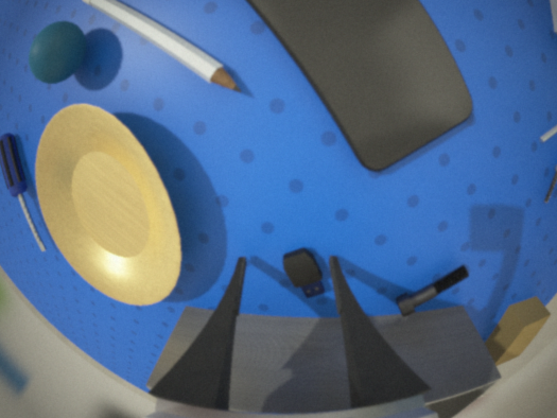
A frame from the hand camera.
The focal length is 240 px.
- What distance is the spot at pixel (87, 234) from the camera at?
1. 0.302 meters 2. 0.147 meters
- 2. 0.147 meters
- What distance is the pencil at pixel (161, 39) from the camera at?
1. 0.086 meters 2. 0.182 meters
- 1. 0.086 meters
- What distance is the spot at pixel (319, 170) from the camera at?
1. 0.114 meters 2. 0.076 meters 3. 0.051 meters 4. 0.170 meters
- 1. 0.114 meters
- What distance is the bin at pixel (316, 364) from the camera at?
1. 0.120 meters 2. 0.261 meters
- 1. 0.120 meters
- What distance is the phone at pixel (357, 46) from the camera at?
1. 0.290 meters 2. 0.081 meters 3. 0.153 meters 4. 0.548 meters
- 2. 0.081 meters
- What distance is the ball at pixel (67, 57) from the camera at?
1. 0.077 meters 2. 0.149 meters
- 1. 0.077 meters
